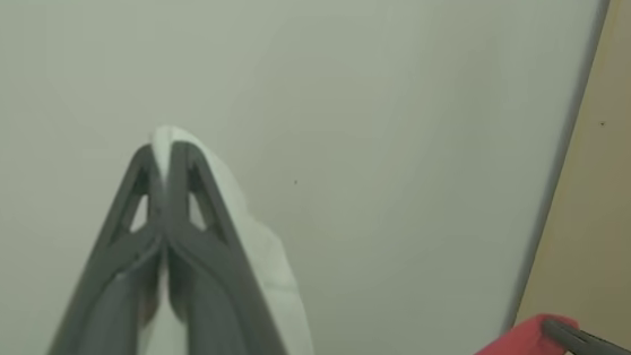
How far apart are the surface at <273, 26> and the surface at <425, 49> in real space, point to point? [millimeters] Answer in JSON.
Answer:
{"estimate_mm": 326}
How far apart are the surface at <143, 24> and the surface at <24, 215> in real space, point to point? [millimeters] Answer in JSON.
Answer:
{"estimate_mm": 224}
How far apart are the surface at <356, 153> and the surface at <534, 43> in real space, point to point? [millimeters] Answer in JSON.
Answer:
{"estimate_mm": 540}
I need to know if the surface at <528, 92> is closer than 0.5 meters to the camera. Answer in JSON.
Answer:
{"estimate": false}
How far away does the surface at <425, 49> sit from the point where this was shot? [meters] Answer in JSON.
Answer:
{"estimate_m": 0.902}
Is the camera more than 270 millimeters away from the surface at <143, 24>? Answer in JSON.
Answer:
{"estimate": true}
